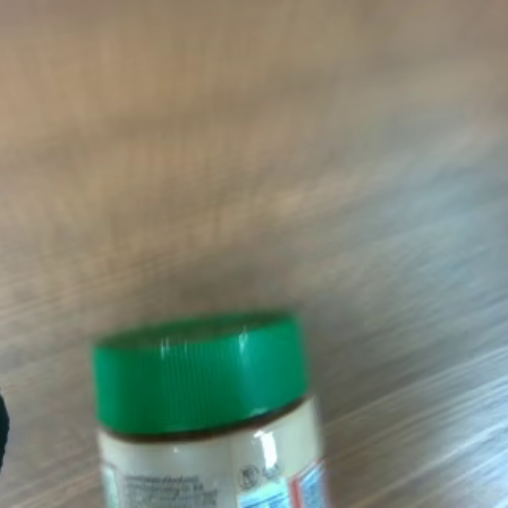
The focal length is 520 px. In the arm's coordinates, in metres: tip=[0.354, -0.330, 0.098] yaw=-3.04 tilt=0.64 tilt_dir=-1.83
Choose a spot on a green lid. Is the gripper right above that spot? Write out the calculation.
Green lid: at (197, 374)
Spot straight below the gripper: (221, 372)
Error right in the picture: about -0.006 m
Error up in the picture: about 0.001 m
Picture right, in the arm's axes = (cos(yaw), sin(yaw)) = (cos(-3.04), sin(-3.04)) = (-0.995, -0.101)
Picture up, in the arm's axes = (-sin(yaw), cos(yaw)) = (0.101, -0.995)
Move = error right * picture right + error up * picture up = -0.006 * (-0.995, -0.101) + 0.001 * (0.101, -0.995) = (0.006, 0.000) m
Target = tip + move = (0.354, -0.330) + (0.006, 0.000) = (0.360, -0.330) m
Distance to move = sqrt(0.006^2 + 0.000^2) = 0.006 m
Lined up (within 0.02 m)? 0.006 < 0.02, so yes
